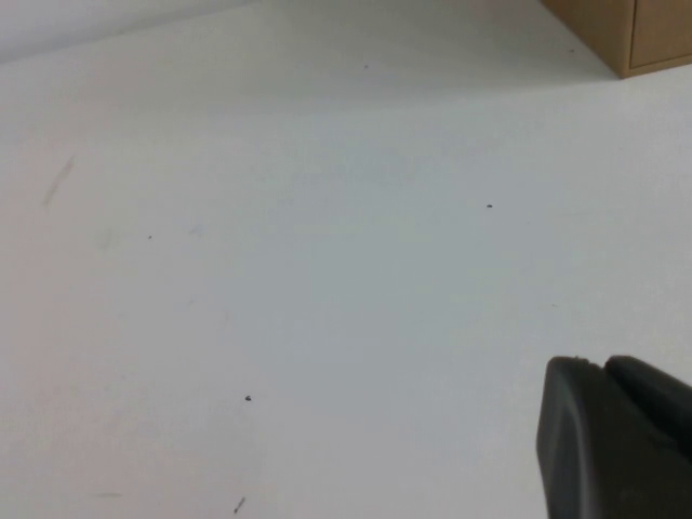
- point (322, 122) → point (436, 262) length (centimeters): 17.5
- point (564, 41) observed depth (centimeters): 48.4
- viewer distance to point (384, 183) (centimeters): 39.4
- depth to point (322, 122) (centimeters): 46.3
- point (2, 171) depth (from camera) (centimeters): 49.3
